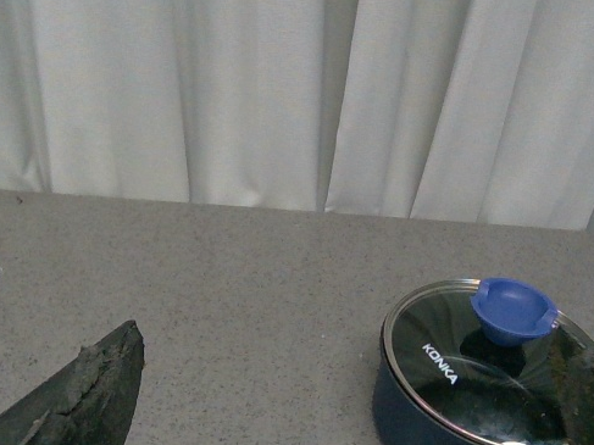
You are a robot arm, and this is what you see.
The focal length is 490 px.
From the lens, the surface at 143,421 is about 39.2 cm away.
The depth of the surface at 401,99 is 63.8 cm.
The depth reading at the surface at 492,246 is 66.6 cm.
